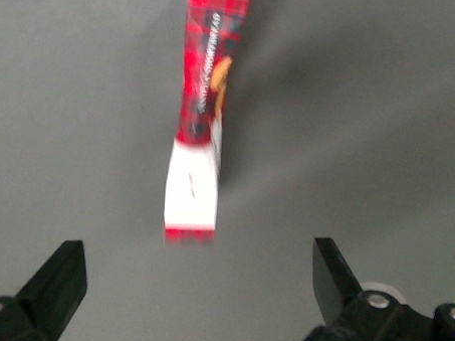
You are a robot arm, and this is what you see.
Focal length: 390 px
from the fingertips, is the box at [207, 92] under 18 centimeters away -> yes
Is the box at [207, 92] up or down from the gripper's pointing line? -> up
